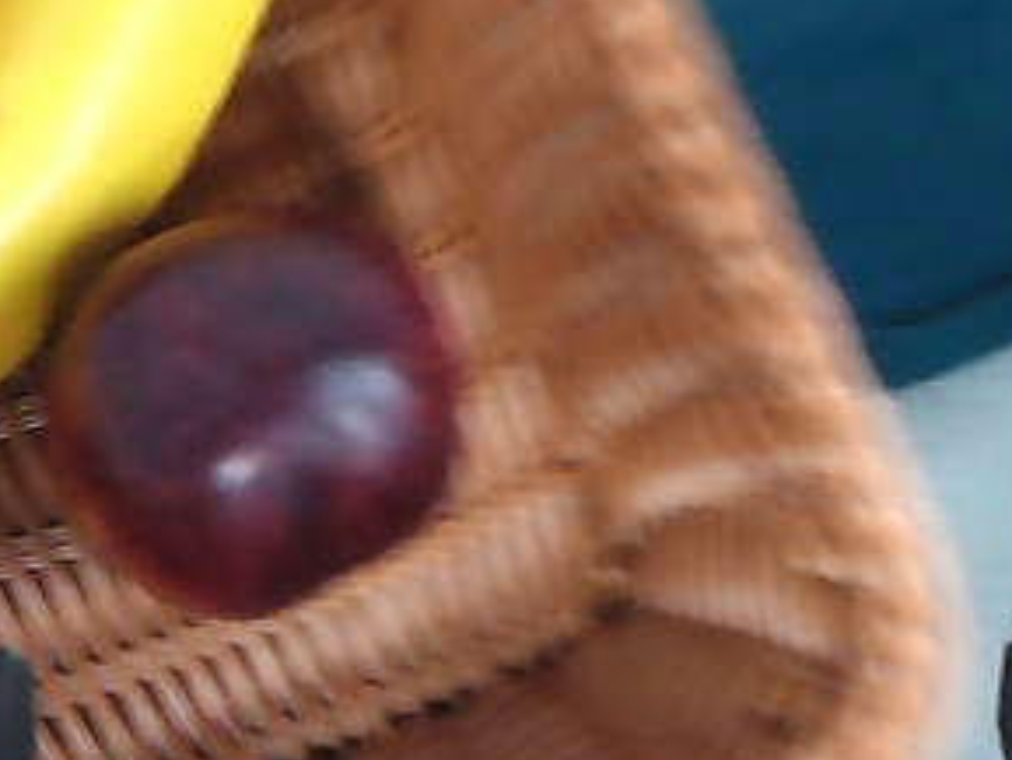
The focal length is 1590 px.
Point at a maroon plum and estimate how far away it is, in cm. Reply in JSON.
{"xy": [257, 418], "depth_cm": 21.4}
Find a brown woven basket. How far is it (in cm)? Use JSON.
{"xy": [674, 516], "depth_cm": 26.0}
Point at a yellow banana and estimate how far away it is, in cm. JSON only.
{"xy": [47, 131], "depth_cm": 23.6}
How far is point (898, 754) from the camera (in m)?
0.226
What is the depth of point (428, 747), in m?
0.258
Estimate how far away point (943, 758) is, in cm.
29.0
